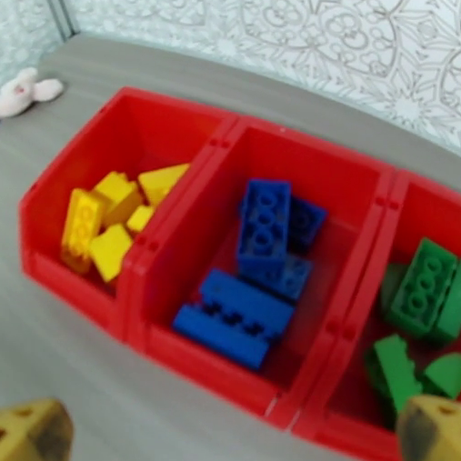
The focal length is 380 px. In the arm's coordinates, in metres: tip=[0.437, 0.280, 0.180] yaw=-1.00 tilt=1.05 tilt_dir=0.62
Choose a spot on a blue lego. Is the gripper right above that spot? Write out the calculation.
Blue lego: at (265, 209)
Where the gripper would land: (268, 442)
Offset right in the image ≈ 0.006 m
Offset up in the image ≈ 0.153 m
Image right, in the arm's axes = (cos(yaw), sin(yaw)) = (cos(-1.00), sin(-1.00)) = (0.540, -0.841)
Image up, in the arm's axes = (-sin(yaw), cos(yaw)) = (0.841, 0.540)
Move = offset right · image right + offset up · image up = 0.006 · (0.540, -0.841) + 0.153 · (0.841, 0.540) = (0.132, 0.078) m
New position = tip + move = (0.437, 0.280) + (0.132, 0.078) = (0.569, 0.358) m
Length of the move = √(0.132² + 0.078²) = 0.153 m
Lined up (within 0.02 m)? 0.153 ≥ 0.02, so no
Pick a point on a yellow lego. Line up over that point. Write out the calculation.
Yellow lego: at (109, 247)
Where the gripper would land: (268, 442)
Offset right in the image ≈ -0.112 m
Offset up in the image ≈ 0.138 m
Image right, in the arm's axes = (cos(yaw), sin(yaw)) = (cos(-1.00), sin(-1.00)) = (0.540, -0.841)
Image up, in the arm's axes = (-sin(yaw), cos(yaw)) = (0.841, 0.540)
Move = offset right · image right + offset up · image up = -0.112 · (0.540, -0.841) + 0.138 · (0.841, 0.540) = (0.056, 0.169) m
New position = tip + move = (0.437, 0.280) + (0.056, 0.169) = (0.493, 0.449) m
Length of the move = √(0.056² + 0.169²) = 0.178 m
Lined up to begin with (within 0.02 m)? 0.178 ≥ 0.02, so no
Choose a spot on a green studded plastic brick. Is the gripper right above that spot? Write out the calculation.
Green studded plastic brick: at (419, 297)
Where the gripper would land: (268, 442)
Offset right in the image ≈ 0.106 m
Offset up in the image ≈ 0.083 m
Image right, in the arm's axes = (cos(yaw), sin(yaw)) = (cos(-1.00), sin(-1.00)) = (0.540, -0.841)
Image up, in the arm's axes = (-sin(yaw), cos(yaw)) = (0.841, 0.540)
Move = offset right · image right + offset up · image up = 0.106 · (0.540, -0.841) + 0.083 · (0.841, 0.540) = (0.127, -0.044) m
New position = tip + move = (0.437, 0.280) + (0.127, -0.044) = (0.564, 0.236) m
Length of the move = √(0.127² + (-0.044)²) = 0.134 m
Lined up (within 0.02 m)? 0.134 ≥ 0.02, so no
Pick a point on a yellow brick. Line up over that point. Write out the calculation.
Yellow brick: at (86, 209)
Where the gripper would land: (268, 442)
Offset right in the image ≈ -0.135 m
Offset up in the image ≈ 0.167 m
Image right, in the arm's axes = (cos(yaw), sin(yaw)) = (cos(-1.00), sin(-1.00)) = (0.540, -0.841)
Image up, in the arm's axes = (-sin(yaw), cos(yaw)) = (0.841, 0.540)
Move = offset right · image right + offset up · image up = -0.135 · (0.540, -0.841) + 0.167 · (0.841, 0.540) = (0.068, 0.204) m
New position = tip + move = (0.437, 0.280) + (0.068, 0.204) = (0.505, 0.484) m
Length of the move = √(0.068² + 0.204²) = 0.215 m
Lined up to begin with (within 0.02 m)? 0.215 ≥ 0.02, so no
